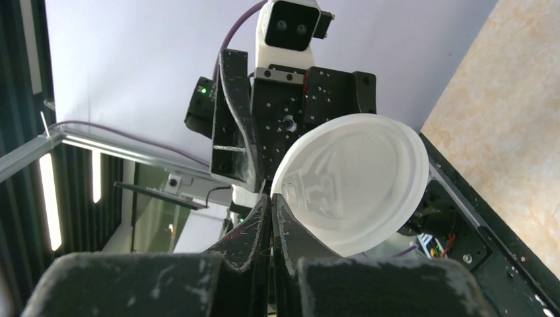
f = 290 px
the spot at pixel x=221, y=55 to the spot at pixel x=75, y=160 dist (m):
3.69
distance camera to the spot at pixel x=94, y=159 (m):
3.46
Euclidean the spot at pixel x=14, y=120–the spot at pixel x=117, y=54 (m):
2.19
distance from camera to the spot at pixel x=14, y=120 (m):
2.16
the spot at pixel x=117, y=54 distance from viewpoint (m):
0.70
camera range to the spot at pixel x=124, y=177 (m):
4.15
